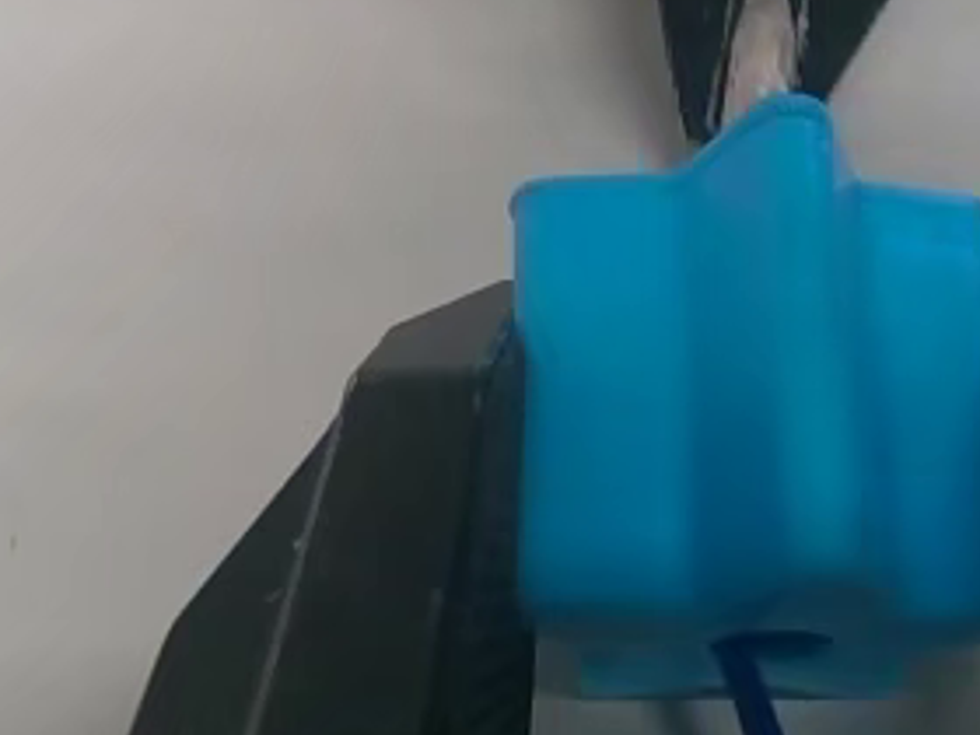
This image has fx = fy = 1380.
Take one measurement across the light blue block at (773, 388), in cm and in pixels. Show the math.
Real span ≈ 3.9 cm
Edge pixels: (770, 99), (778, 694)
Span in pixels = √((778 - 770)² + (694 - 99)²) = 595 px
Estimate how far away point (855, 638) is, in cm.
8.5
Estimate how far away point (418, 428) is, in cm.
7.1
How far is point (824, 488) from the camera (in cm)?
7.6
